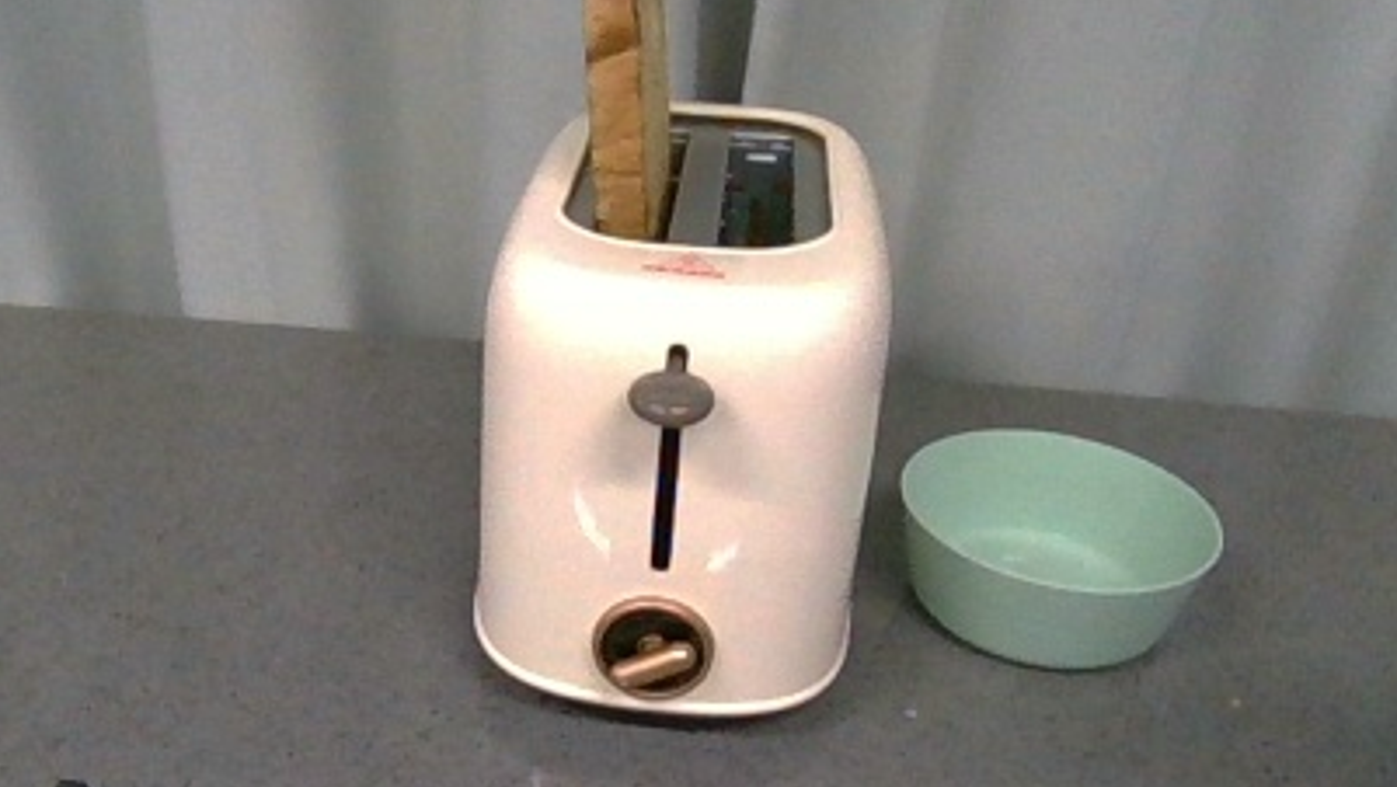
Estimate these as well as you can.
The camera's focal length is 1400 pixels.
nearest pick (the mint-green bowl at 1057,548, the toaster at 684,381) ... The toaster.
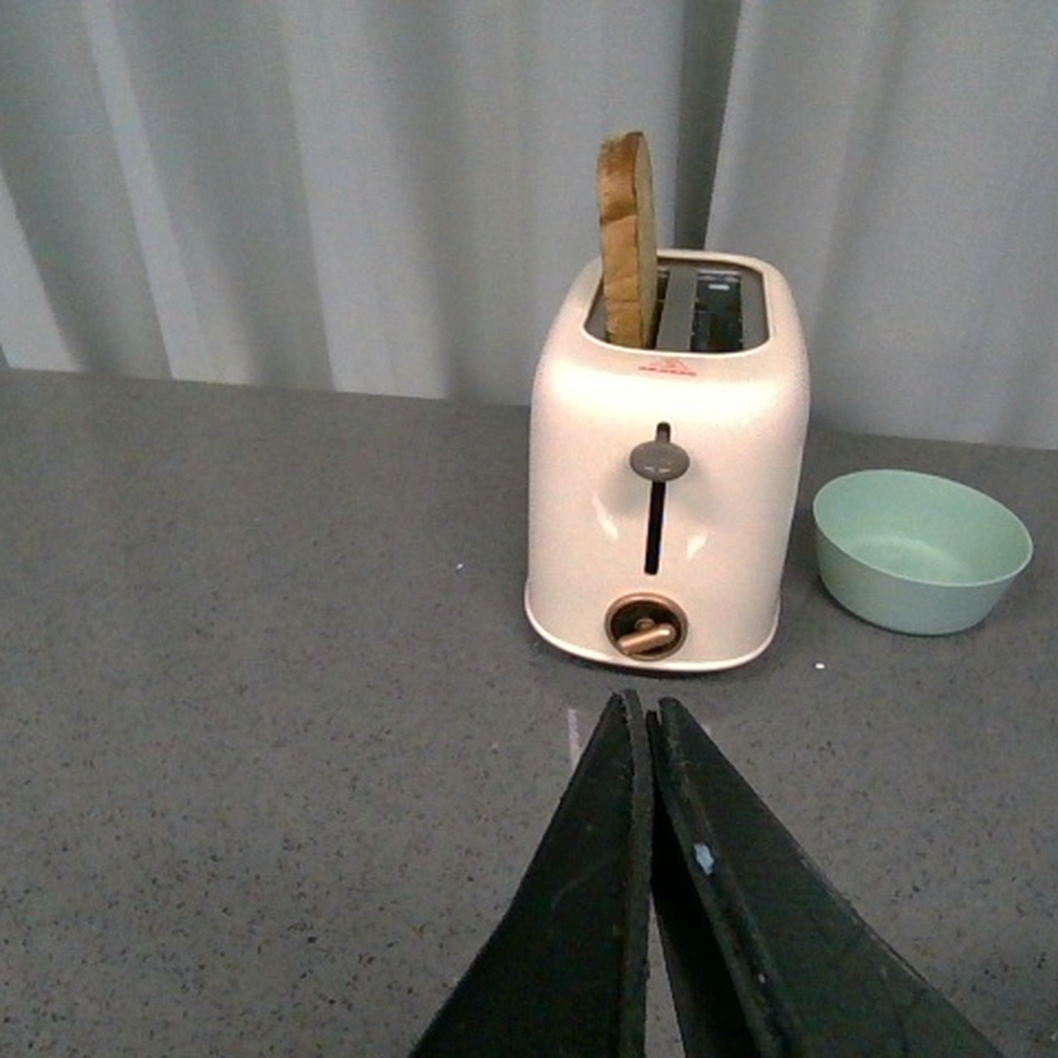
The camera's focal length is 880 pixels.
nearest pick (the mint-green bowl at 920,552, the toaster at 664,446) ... The toaster.
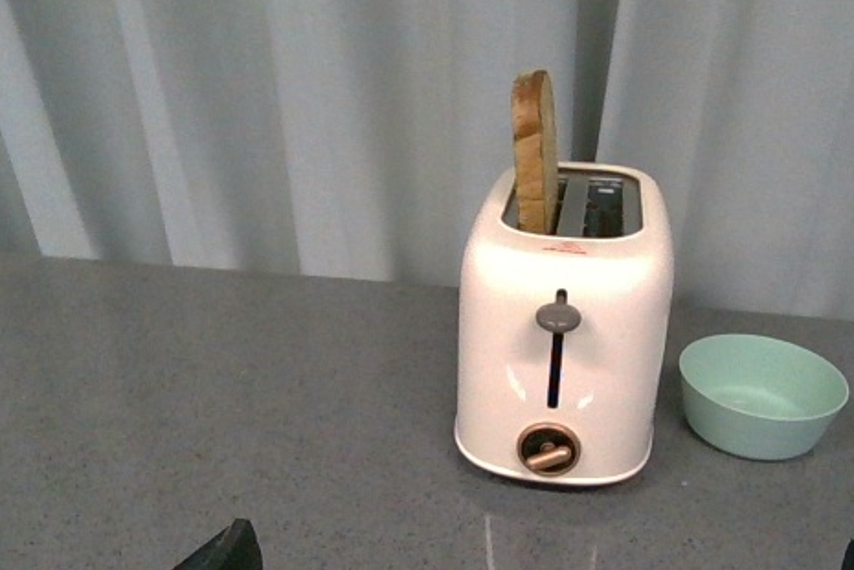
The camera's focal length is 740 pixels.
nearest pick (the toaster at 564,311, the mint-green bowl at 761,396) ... The toaster.
